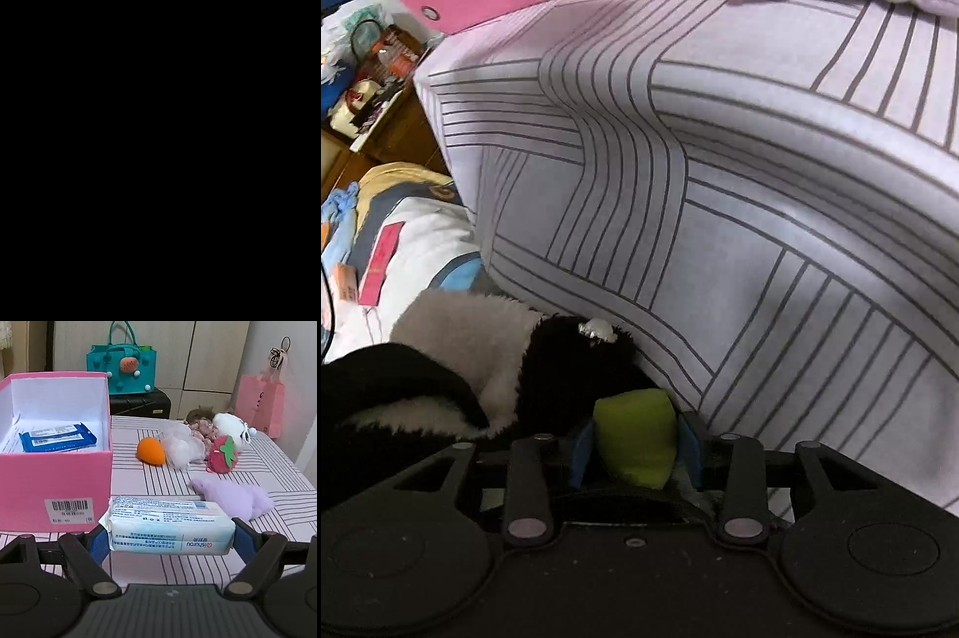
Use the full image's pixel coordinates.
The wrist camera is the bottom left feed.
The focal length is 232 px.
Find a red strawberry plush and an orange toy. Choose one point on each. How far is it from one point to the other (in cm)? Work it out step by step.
Red strawberry plush: at (223, 459), depth ~ 38.0 cm
Orange toy: at (150, 451), depth ~ 36.5 cm
Gap across the image ~ 12.0 cm
Depth gap = 38.0 - 36.5 = 1.5 cm
Total distance = sqrt(gap across the image**2 + depth gap**2) = sqrt(12.0**2 + 1.5**2) = 12.1 cm
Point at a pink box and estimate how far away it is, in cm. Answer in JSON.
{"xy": [23, 480], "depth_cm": 18.0}
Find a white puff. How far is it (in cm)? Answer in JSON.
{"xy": [184, 449], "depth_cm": 36.7}
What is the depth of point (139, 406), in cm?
99.2
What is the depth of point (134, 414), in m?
1.005
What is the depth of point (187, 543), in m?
0.130
